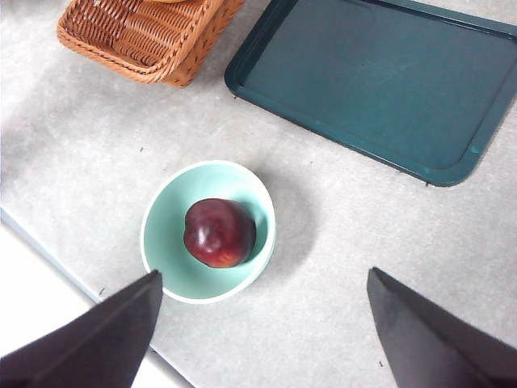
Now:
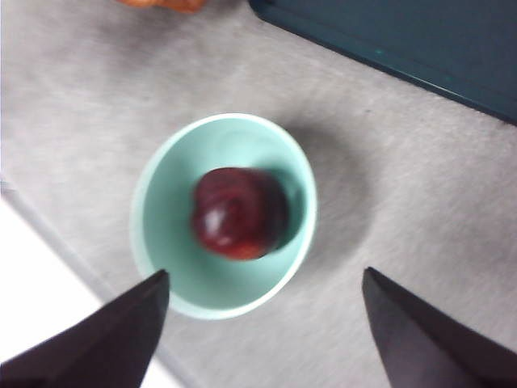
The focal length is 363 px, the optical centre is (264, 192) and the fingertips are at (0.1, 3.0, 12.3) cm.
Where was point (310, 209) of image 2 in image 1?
[271, 230]
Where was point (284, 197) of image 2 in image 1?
[253, 222]
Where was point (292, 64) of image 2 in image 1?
[258, 128]
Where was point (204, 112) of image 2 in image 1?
[191, 160]
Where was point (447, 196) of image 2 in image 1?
[365, 221]
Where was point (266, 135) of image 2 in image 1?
[240, 177]
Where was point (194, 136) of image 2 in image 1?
[186, 176]
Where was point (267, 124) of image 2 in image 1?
[240, 169]
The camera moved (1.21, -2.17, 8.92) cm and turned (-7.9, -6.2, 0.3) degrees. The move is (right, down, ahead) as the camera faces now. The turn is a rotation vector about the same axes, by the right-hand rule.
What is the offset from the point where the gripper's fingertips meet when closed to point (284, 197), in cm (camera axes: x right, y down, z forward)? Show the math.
In image 1: (253, 222)
Lens distortion: small
With the camera's turn undone = (253, 222) rotated by (7.9, 6.2, -0.3) degrees = (292, 172)
Disparity in y = 172 - 197 = -25 px
Pixels from centre = 172 - 192 = -20 px
Depth = (focal length * move down - pixels from centre * move ahead) / disparity = (363 * (-2.17) - (-20) * 8.92) / (-25) = (-787.71 - (-178.4)) / (-25) = -609.31 / (-25) = 24.4 cm
Right of the camera = (x - centre x) * depth / focal length = (284 - 264) * 24.4 / 363 = 1.3 cm
Down from the camera = (y - centre y) * depth / focal length = (197 - 192) * 24.4 / 363 = 0.3 cm
Offset = (right, down, depth) - fingertips = (1.3, 0.3, 24.4) - (0.1, 3.0, 12.3) = (1.2, -2.7, 12.1) cm
Between the fingers? no
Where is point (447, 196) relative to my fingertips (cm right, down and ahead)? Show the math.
In image 1: (365, 221)
Lens distortion: small
With the camera's turn undone = (365, 221) rotated by (7.9, 6.2, -0.3) degrees = (409, 170)
Disparity in x = 409 - 447 = -38 px
Pixels from centre = 409 - 264 = 145 px
Depth = (focal length * move right - pixels from centre * move ahead) / disparity = (363 * 1.21 - 145 * 8.92) / (-38) = (439.23 - 1293.4) / (-38) = -854.17 / (-38) = 22.5 cm
Right of the camera = (x - centre x) * depth / focal length = (447 - 264) * 22.5 / 363 = 11.3 cm
Down from the camera = (y - centre y) * depth / focal length = (196 - 192) * 22.5 / 363 = 0.2 cm
Offset = (right, down, depth) - fingertips = (11.3, 0.2, 22.5) - (0.1, 3.0, 12.3) = (11.2, -2.8, 10.2) cm
Between the fingers? no
